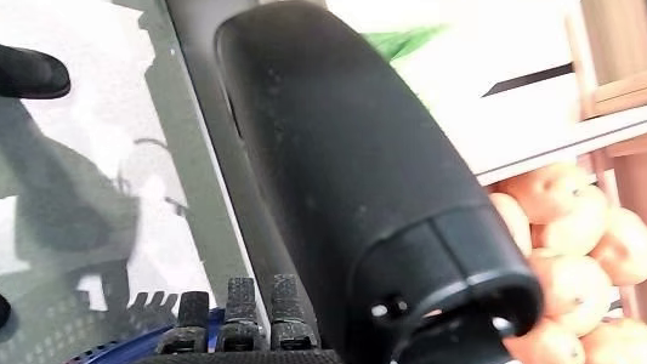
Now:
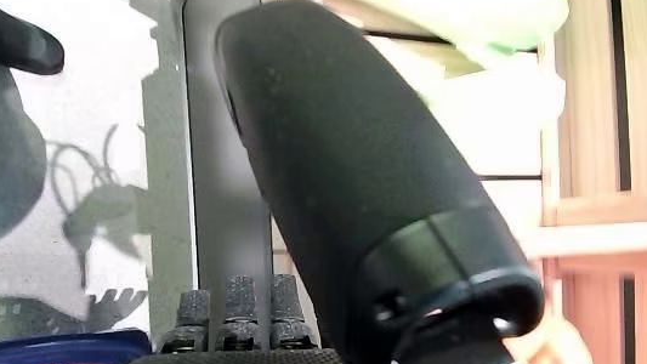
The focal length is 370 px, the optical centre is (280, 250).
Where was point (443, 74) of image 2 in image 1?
out of view
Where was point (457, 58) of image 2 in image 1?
out of view
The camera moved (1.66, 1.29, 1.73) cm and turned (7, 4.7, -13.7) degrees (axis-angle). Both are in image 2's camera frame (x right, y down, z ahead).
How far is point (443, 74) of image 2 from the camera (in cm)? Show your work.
Same point in image 1: out of view, so can't triangulate
Estimated depth ≈ 37.5 cm
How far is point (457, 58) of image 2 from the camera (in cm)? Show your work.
Same point in image 1: out of view, so can't triangulate
Estimated depth ≈ 38.2 cm
